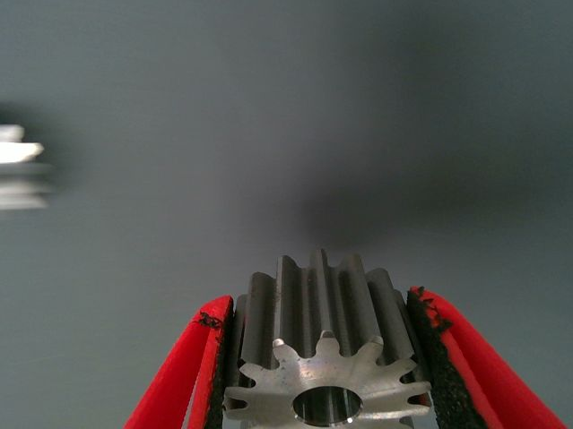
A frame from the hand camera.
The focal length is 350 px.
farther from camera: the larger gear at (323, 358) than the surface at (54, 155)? no
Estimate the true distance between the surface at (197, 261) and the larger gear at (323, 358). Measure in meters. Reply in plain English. The distance separating the surface at (197, 261) and the larger gear at (323, 358) is roughly 0.106 meters.
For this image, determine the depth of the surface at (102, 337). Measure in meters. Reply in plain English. The distance between the lens and the surface at (102, 337) is 0.183 meters.
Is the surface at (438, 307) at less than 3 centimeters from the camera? no
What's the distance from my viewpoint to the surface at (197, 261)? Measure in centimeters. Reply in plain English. The surface at (197, 261) has a depth from the camera of 16.7 centimeters.
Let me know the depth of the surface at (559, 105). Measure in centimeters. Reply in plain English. The surface at (559, 105) appears at a camera distance of 14.9 centimeters.
